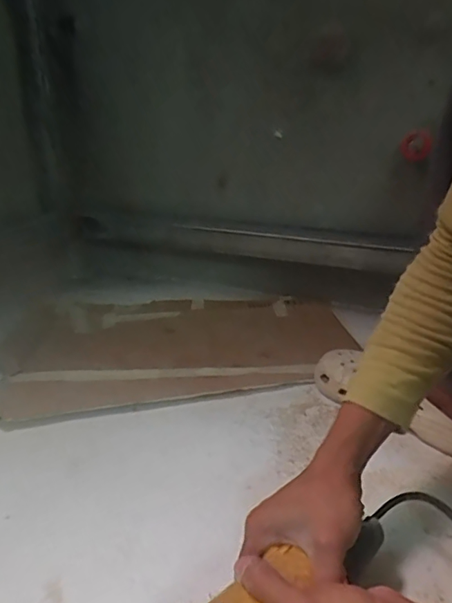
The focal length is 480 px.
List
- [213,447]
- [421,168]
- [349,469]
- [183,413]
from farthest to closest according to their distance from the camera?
[421,168]
[183,413]
[213,447]
[349,469]

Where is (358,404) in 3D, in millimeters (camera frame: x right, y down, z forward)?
(114, 89, 409)

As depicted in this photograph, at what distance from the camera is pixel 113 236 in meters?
1.06

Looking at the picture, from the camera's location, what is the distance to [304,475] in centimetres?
39.9

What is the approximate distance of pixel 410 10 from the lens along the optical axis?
0.79m

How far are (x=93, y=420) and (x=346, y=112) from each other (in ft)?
2.24

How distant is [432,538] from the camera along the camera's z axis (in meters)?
0.46

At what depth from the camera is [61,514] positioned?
1.645ft

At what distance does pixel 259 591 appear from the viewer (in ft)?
1.03

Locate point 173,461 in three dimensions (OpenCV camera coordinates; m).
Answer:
(-0.063, 0.192, 0.570)

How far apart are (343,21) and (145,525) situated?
0.81m

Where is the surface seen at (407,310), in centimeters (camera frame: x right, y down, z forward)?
(16.0, 0.8, 41.9)

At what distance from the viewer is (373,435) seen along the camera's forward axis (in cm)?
40.3

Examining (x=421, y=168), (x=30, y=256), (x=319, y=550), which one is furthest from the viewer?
(x=30, y=256)

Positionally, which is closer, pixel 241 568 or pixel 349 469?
pixel 241 568

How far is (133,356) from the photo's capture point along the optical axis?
2.536 ft

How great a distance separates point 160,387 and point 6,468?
8.79 inches

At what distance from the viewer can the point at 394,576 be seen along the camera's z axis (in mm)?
430

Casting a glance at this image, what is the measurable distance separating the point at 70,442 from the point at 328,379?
357 millimetres

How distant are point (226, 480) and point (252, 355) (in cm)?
28.1

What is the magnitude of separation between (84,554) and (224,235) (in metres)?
0.64

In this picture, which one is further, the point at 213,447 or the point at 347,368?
the point at 347,368

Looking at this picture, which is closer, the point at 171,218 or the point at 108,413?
the point at 108,413
